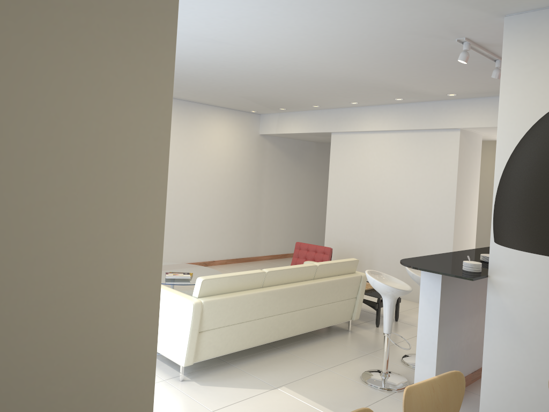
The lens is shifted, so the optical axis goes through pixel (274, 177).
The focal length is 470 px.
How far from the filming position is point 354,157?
337 inches

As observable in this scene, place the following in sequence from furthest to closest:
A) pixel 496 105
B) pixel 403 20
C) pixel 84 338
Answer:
pixel 496 105 → pixel 403 20 → pixel 84 338

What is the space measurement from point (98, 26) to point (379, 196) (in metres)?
6.84

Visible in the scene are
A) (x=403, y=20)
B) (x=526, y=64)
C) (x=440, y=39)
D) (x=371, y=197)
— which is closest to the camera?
(x=526, y=64)

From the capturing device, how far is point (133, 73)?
194 cm

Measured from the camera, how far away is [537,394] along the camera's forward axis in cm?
334

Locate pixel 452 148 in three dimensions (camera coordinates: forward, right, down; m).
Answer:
(7.25, 2.72, -0.45)

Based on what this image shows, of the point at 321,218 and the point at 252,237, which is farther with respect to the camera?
the point at 321,218

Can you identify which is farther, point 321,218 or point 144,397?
point 321,218

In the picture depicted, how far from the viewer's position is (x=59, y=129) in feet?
5.75

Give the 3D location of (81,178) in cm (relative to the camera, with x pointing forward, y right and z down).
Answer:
(182, -74, 0)

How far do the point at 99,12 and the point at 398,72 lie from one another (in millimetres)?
4424

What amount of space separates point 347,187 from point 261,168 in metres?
2.39

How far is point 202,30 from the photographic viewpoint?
4.48 m

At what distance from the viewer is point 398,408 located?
3944mm

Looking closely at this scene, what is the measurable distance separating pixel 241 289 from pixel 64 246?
9.60 feet

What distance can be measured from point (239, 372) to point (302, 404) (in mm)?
792

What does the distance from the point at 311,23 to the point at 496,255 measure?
240 cm

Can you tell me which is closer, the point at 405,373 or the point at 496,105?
the point at 405,373

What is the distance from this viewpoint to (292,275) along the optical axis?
5009 mm

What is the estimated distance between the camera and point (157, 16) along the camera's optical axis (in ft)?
6.59

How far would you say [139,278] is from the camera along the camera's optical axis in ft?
6.58

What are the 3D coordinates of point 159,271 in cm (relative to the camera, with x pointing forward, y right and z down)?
(207, -50, 41)
